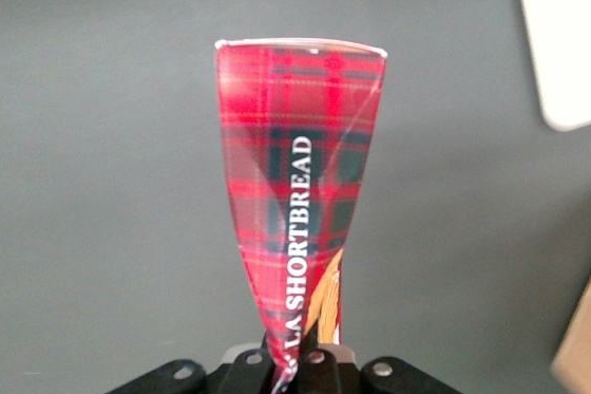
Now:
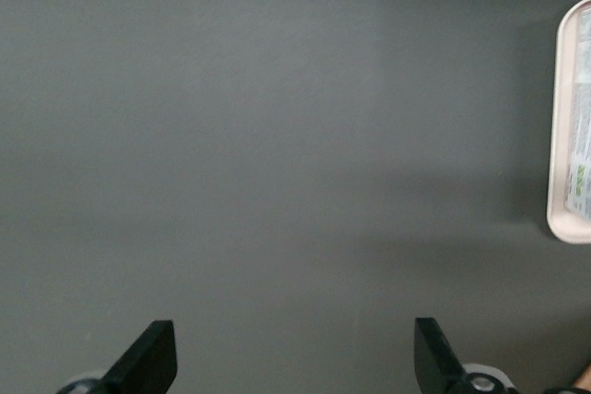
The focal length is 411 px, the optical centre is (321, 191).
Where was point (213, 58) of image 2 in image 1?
hidden
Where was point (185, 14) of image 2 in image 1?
[189, 15]
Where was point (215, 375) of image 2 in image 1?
hidden
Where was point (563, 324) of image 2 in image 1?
[577, 202]
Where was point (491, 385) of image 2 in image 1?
on the gripper
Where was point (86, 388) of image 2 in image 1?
on the gripper
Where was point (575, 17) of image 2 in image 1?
out of view
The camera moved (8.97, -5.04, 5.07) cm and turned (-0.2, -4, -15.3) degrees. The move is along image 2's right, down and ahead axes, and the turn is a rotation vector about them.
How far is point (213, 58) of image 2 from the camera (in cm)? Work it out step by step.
Match in image 1: hidden, so can't triangulate
Depth by eye: about 47.3 cm
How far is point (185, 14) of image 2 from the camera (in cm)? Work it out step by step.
Match in image 1: (189, 15)
Lens distortion: small
Corrected for the turn = (189, 15) rotated by (0.2, 4, 15.3) degrees = (270, -8)
Disparity in x = 270 - 185 = 85 px
Pixels from centre = 270 - 321 = -51 px
Depth = (focal length * move right - pixels from centre * move ahead) / disparity = (411 * 8.97 - (-51) * 5.07) / 85 = (3686.67 - (-258.57)) / 85 = 3945.24 / 85 = 46.4 cm
